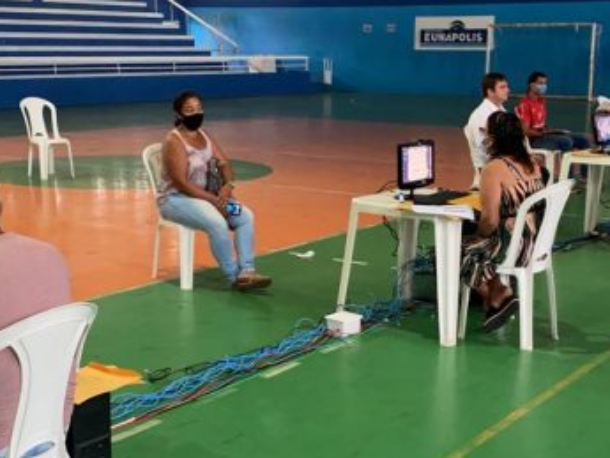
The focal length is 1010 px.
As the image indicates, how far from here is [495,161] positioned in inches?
221

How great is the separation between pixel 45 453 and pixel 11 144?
12452mm

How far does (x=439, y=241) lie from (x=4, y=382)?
317cm

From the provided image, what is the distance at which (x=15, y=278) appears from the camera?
276 centimetres

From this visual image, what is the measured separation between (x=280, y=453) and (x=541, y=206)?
2304mm

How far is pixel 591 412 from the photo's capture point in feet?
15.0

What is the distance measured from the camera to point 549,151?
34.3 ft

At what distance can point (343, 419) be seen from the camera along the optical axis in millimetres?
4457

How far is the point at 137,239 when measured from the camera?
832 cm

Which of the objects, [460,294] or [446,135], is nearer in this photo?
[460,294]

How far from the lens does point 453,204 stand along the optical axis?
573 centimetres

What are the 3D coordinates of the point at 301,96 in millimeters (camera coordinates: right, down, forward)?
(-95, -3534, 27150)

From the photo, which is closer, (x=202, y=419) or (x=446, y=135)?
(x=202, y=419)

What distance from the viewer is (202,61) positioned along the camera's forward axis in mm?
26707

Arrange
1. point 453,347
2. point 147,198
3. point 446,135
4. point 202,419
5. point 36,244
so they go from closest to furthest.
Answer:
point 36,244, point 202,419, point 453,347, point 147,198, point 446,135

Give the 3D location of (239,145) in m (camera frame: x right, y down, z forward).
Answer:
(-0.99, -1.25, 15.32)

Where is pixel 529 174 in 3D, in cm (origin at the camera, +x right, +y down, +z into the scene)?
(127, -31, 571)

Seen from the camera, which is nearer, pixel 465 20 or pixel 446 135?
pixel 446 135

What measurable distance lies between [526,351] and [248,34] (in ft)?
87.6

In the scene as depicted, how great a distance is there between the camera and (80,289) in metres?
6.67

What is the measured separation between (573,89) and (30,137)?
57.3ft

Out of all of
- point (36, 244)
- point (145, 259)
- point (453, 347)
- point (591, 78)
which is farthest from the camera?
point (591, 78)

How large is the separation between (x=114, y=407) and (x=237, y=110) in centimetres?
1773
